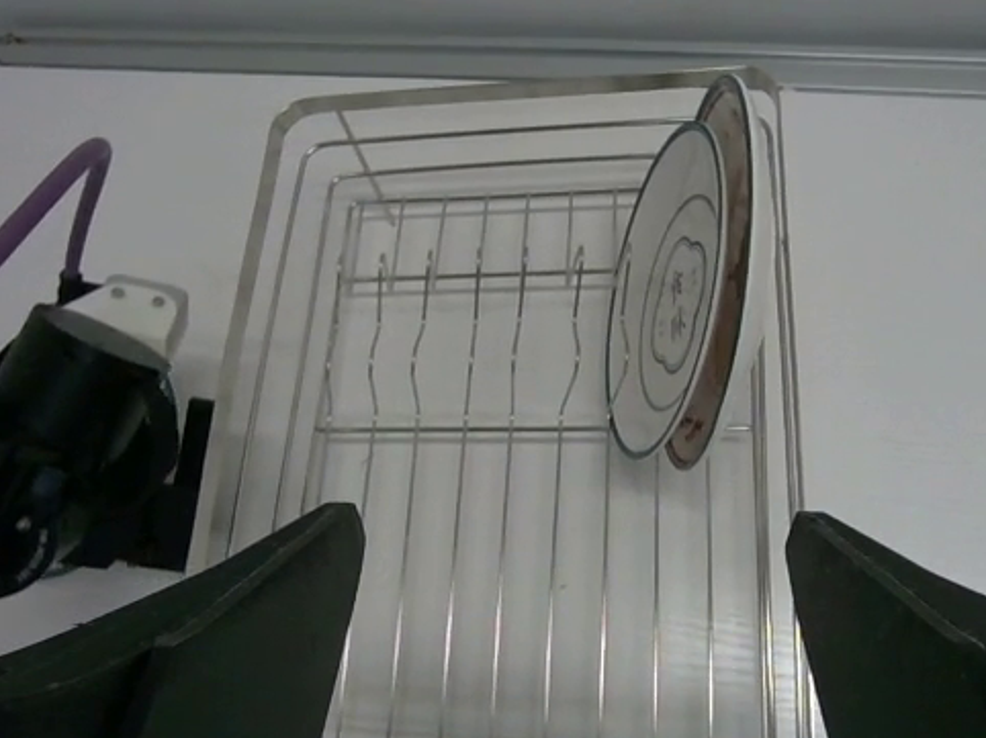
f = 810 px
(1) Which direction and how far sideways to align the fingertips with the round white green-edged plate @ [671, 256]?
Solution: It comes to 5.3 centimeters right.
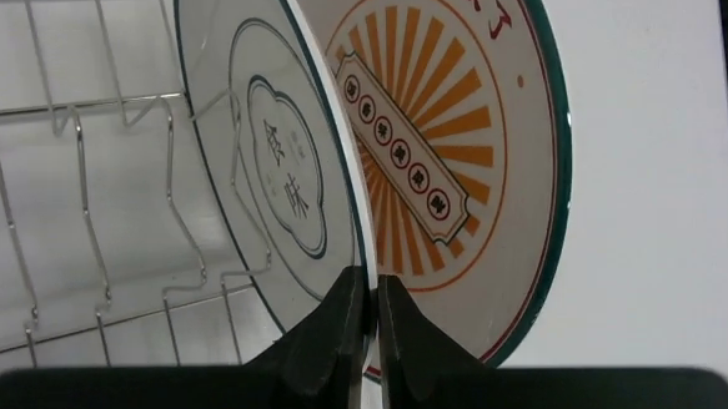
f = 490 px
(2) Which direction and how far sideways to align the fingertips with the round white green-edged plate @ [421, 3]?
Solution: It comes to 1.7 centimeters right.
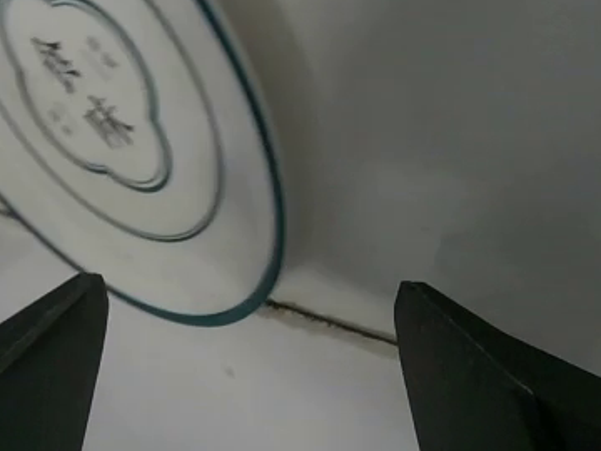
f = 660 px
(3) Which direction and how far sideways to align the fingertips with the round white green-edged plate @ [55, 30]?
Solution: It comes to 5.9 centimeters left.
